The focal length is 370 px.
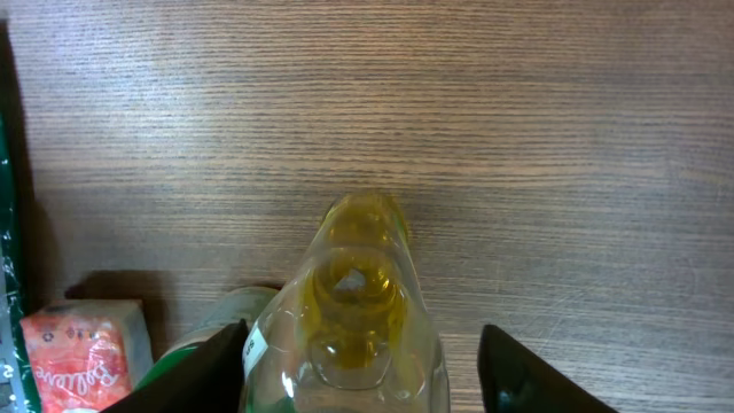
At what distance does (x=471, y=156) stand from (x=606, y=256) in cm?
9.0

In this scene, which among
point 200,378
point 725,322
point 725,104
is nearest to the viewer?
point 200,378

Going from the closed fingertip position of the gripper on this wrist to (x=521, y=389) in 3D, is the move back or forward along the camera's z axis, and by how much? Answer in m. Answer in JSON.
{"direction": "back", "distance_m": 0.025}

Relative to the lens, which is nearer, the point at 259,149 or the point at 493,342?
the point at 493,342

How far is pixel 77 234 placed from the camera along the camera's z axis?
20.6 cm

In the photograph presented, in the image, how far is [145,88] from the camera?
18.9 centimetres

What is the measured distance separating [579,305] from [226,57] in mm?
227

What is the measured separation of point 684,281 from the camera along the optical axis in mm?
196

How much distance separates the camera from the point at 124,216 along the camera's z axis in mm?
203

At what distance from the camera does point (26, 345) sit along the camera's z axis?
0.627 ft

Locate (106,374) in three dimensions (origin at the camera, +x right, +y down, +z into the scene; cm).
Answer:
(-13.3, 8.7, 19.0)

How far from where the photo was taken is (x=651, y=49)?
175 mm

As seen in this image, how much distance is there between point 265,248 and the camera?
0.203 m

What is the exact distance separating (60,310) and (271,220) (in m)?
0.121

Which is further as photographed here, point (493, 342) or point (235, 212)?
point (235, 212)

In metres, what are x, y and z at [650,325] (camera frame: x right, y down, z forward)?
(0.158, 0.066, 0.202)

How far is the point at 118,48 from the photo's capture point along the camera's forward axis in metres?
0.186

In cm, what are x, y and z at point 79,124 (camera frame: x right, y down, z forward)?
(-15.0, -4.3, 19.4)

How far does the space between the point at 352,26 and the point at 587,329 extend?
204mm

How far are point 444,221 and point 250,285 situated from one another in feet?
0.368

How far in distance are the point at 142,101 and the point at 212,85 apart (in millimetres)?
39

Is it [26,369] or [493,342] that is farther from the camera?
[26,369]

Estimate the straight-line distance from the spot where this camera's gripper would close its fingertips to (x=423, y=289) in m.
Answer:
0.114

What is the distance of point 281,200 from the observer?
0.197m

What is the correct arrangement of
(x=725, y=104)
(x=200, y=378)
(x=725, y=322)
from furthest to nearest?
(x=725, y=322) > (x=725, y=104) > (x=200, y=378)

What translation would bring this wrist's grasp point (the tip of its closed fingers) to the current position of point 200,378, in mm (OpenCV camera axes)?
(-30, -3, -27)

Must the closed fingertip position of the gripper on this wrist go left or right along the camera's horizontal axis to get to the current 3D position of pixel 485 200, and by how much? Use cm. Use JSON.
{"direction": "right", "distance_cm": 6.4}
